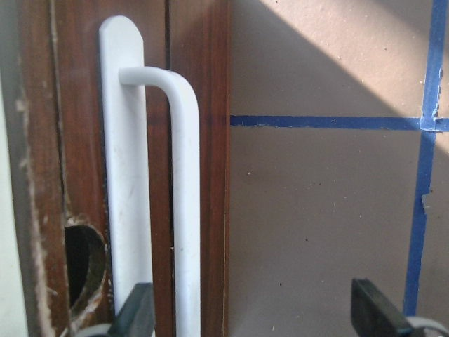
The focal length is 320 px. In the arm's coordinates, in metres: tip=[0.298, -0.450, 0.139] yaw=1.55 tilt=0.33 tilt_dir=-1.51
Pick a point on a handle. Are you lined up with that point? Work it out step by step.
Handle: pixel (125, 75)
Where the gripper would land: (290, 215)
Error right in the image ≈ -0.047 m
Error up in the image ≈ 0.101 m
Image right, in the arm's axes = (cos(yaw), sin(yaw)) = (cos(1.55), sin(1.55)) = (0.021, 1.000)
Image up, in the arm's axes = (-sin(yaw), cos(yaw)) = (-1.000, 0.021)
Move = error right × image right + error up × image up = -0.047 × (0.021, 1.000) + 0.101 × (-1.000, 0.021) = (-0.102, -0.045) m
Goal = tip + move = (0.298, -0.450) + (-0.102, -0.045) = (0.196, -0.495) m
Distance to move = √((-0.102)² + (-0.045)²) = 0.111 m
Lined up (within 0.02 m)? 0.111 ≥ 0.02, so no
